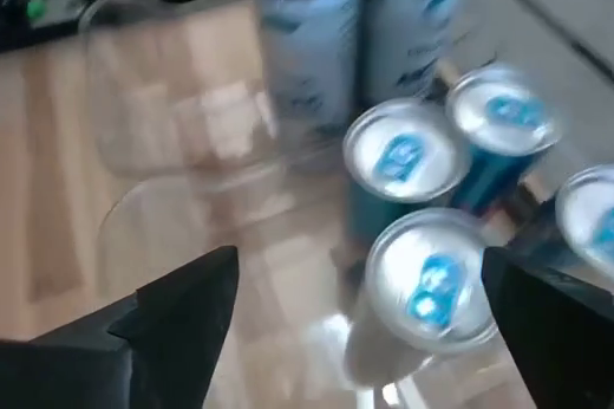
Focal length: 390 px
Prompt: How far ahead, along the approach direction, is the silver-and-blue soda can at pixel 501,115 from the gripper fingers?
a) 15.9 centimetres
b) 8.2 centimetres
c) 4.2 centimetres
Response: b)

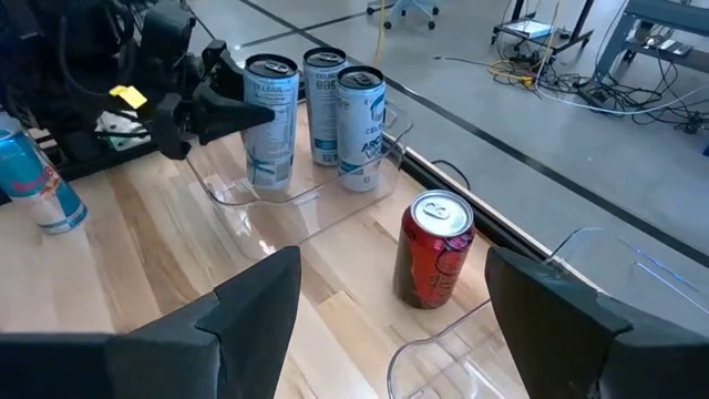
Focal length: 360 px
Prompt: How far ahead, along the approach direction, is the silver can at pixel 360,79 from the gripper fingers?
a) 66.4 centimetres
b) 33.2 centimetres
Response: b)

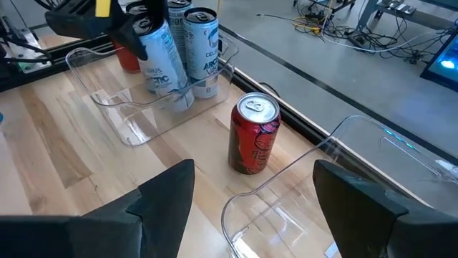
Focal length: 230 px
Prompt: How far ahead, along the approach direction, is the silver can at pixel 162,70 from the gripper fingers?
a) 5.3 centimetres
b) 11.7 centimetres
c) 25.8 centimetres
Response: c)

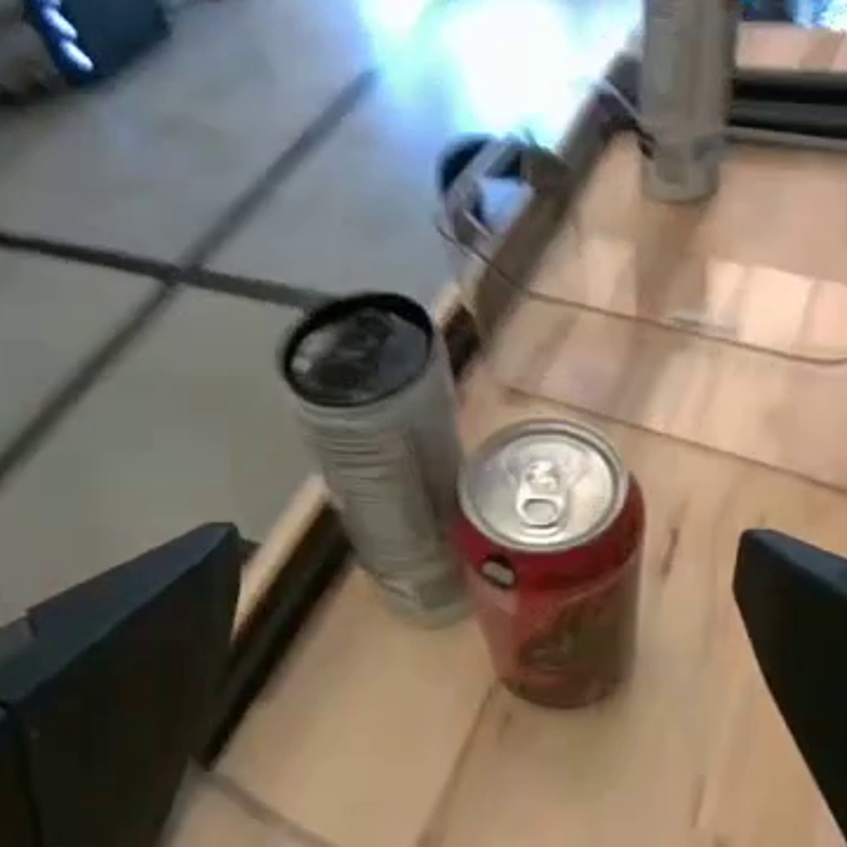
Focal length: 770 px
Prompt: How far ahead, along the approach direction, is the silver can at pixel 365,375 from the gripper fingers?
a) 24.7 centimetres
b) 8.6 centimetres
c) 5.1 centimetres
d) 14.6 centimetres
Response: d)

